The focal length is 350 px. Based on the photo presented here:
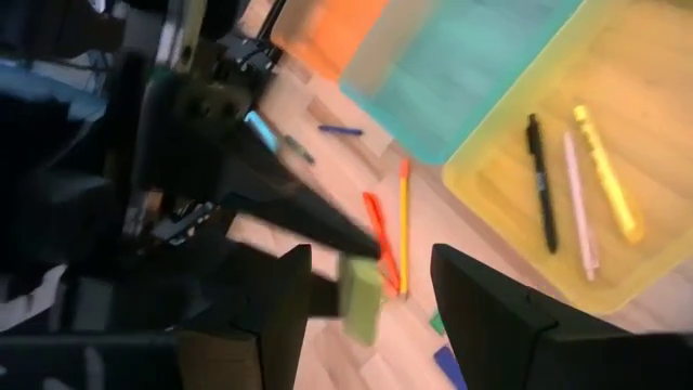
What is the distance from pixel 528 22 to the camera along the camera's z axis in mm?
389

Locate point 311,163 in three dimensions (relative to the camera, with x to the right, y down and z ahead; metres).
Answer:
(-0.053, -0.054, 0.573)

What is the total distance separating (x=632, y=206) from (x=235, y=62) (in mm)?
624

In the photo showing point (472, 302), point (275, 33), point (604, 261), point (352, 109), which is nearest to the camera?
point (472, 302)

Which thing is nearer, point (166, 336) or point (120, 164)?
point (166, 336)

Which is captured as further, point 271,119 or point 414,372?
point 271,119

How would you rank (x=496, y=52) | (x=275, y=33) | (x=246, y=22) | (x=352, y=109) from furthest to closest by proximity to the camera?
(x=246, y=22) > (x=275, y=33) > (x=352, y=109) > (x=496, y=52)

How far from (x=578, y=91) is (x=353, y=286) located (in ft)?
1.176

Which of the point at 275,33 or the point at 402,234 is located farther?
the point at 275,33

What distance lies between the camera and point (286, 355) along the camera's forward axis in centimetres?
7.4

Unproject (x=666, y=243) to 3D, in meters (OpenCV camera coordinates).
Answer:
(0.276, 0.040, 0.299)

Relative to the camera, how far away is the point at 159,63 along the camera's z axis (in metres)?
0.104

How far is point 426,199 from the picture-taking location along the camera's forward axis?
441mm

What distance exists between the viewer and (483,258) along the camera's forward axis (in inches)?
15.39

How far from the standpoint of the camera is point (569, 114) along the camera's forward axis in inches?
13.91

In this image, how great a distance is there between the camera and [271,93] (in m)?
0.660

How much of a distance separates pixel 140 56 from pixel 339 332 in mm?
462

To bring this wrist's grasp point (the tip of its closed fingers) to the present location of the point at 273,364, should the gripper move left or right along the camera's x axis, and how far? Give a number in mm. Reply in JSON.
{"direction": "left", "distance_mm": 23}

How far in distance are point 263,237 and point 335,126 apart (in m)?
0.235

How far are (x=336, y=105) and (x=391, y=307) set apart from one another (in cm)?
31.1

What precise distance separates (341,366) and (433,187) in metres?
0.277

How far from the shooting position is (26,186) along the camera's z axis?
9.5 centimetres

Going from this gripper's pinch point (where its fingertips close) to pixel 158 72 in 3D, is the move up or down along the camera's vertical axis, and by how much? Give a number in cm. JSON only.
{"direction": "up", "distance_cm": 5.4}

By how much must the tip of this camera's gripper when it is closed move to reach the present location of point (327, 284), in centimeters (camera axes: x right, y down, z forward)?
(-1.6, 1.2, 1.3)

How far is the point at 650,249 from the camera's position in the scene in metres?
0.304

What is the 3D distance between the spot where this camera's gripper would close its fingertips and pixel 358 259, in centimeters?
1.1

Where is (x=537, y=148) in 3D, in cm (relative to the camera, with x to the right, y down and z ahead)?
(20.0, -4.9, 36.1)
